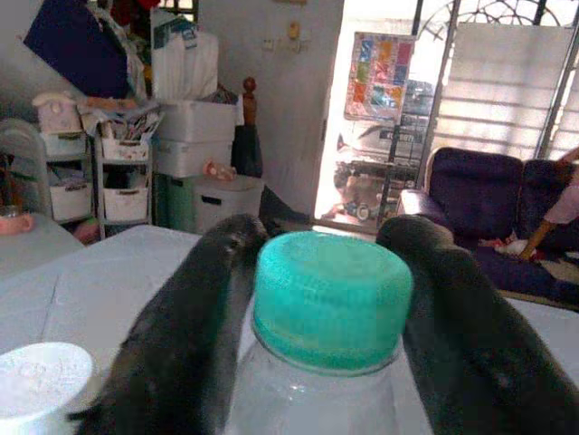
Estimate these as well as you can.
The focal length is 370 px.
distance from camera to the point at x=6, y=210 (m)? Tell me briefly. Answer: Close to 1.085 metres.
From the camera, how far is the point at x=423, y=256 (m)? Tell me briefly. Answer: 0.079 metres, roughly.
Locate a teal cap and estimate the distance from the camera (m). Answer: x=330, y=300, 0.062 metres
